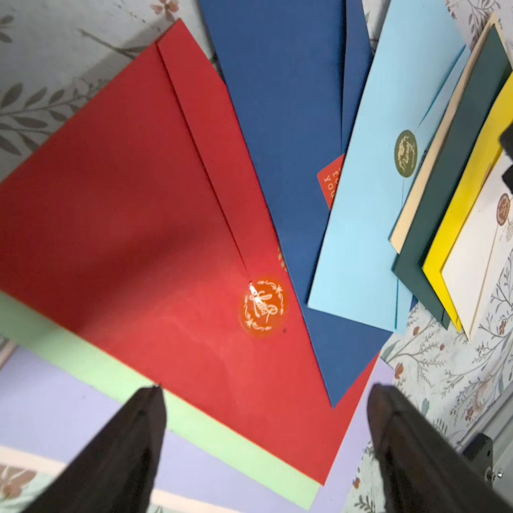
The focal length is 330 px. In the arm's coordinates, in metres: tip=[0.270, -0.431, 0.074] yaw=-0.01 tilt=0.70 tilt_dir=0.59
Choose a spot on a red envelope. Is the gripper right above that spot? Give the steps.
Red envelope: at (124, 232)
Going straight down, the gripper lands at: (198, 329)
Error right in the picture ≈ -0.028 m
Error up in the picture ≈ 0.043 m
Picture right, in the arm's axes = (cos(yaw), sin(yaw)) = (cos(-0.01), sin(-0.01)) = (1.000, -0.010)
Picture up, in the arm's axes = (-sin(yaw), cos(yaw)) = (0.010, 1.000)
Move = error right · picture right + error up · picture up = -0.028 · (1.000, -0.010) + 0.043 · (0.010, 1.000) = (-0.028, 0.043) m
New position = tip + move = (0.270, -0.431) + (-0.028, 0.043) = (0.242, -0.388) m
Distance to move = √((-0.028)² + 0.043²) = 0.051 m
Lined up (within 0.02 m)? 0.051 ≥ 0.02, so no
